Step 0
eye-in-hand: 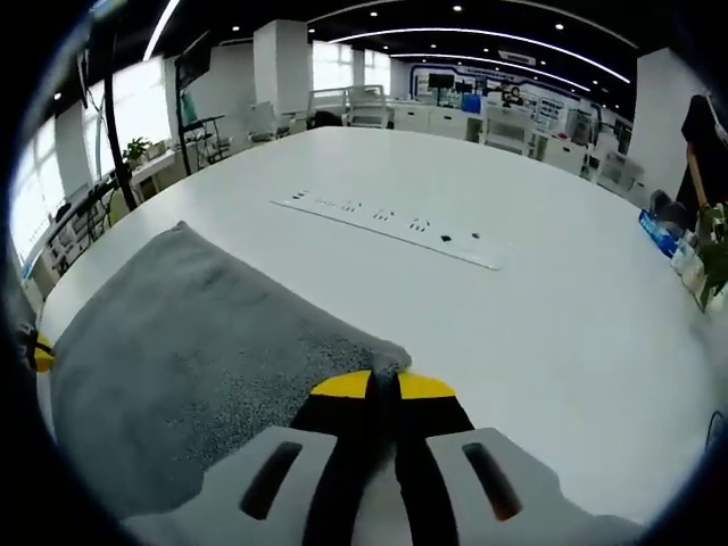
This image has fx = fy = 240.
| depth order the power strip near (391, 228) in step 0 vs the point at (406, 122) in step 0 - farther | The point at (406, 122) in step 0. |
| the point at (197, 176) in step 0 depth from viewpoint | 467 mm. |
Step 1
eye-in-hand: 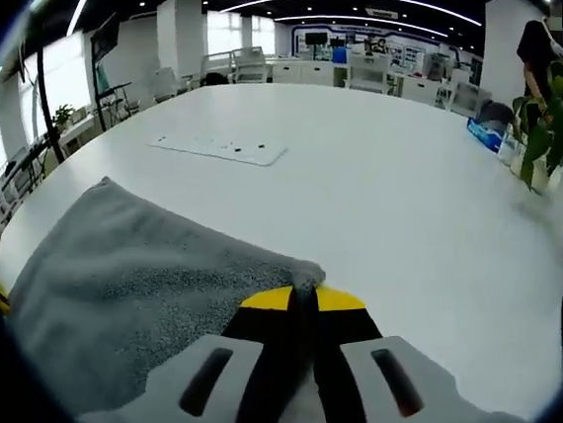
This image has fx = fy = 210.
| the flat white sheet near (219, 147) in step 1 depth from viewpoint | 298 mm. |
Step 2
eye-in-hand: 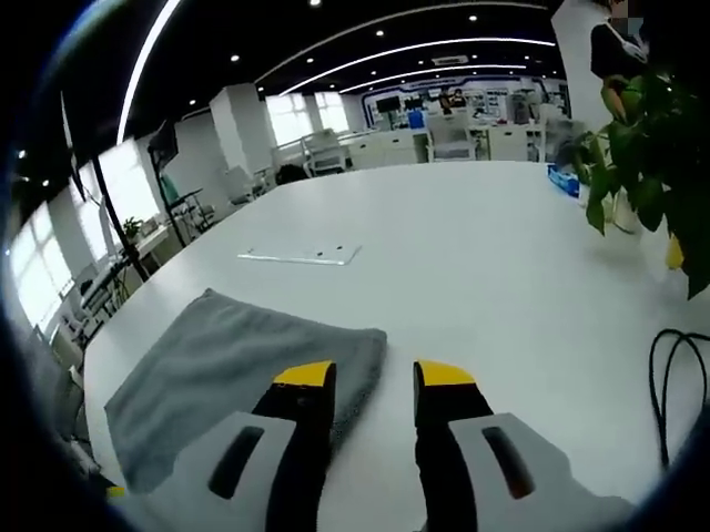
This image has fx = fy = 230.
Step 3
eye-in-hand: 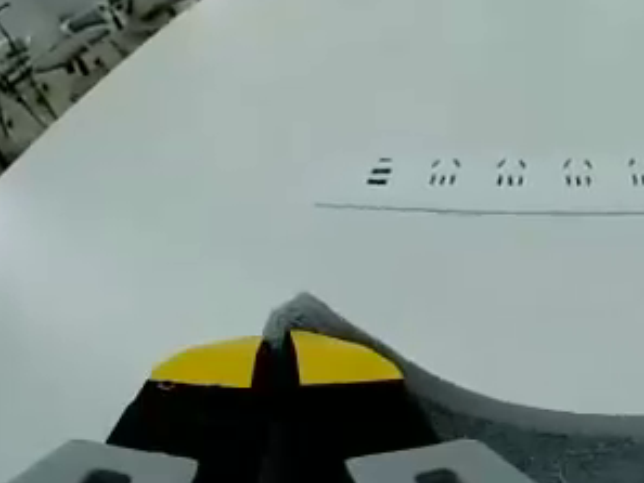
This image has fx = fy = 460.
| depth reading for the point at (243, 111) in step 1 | 438 mm. |
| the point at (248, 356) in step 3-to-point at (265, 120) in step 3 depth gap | 279 mm. |
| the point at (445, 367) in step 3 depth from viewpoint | 201 mm. |
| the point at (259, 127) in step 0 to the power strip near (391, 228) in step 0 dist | 3400 mm. |
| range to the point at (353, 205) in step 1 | 190 mm. |
